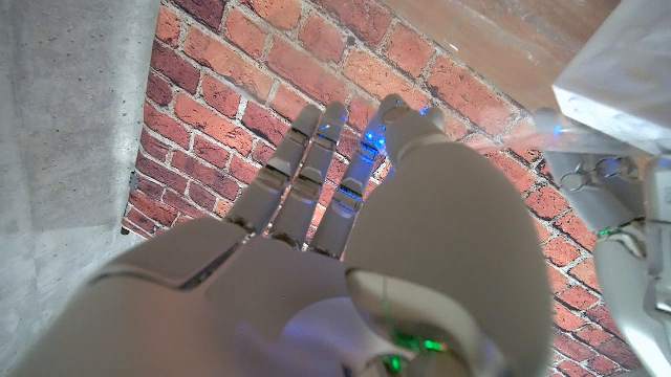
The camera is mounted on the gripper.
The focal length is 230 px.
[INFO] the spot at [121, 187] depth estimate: 0.676 meters
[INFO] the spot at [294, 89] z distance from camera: 0.497 meters
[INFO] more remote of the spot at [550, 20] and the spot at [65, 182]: The spot at [65, 182]
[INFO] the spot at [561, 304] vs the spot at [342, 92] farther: The spot at [561, 304]
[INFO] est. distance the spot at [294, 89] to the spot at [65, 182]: 0.559 meters
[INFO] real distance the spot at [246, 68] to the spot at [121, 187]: 0.528 meters
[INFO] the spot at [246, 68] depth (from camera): 0.489 meters
